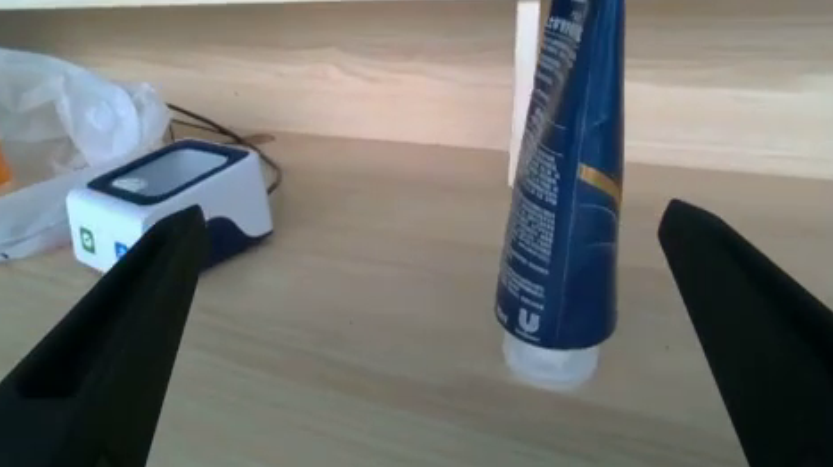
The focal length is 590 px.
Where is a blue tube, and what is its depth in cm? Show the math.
Pixel: (562, 230)
Edges: (522, 153), (623, 158)
Size in pixels = sqrt((623 - 522)^2 + (158 - 153)^2) = 101 px
Actual size: about 4.0 cm
Distance = focal length * actual size / size in pixels = 590 * 4.0 / 101 = 23.4 cm
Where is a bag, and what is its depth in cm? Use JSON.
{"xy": [74, 122], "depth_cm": 59.9}
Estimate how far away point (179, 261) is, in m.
0.104
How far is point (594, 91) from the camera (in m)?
0.199
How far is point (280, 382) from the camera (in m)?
0.294
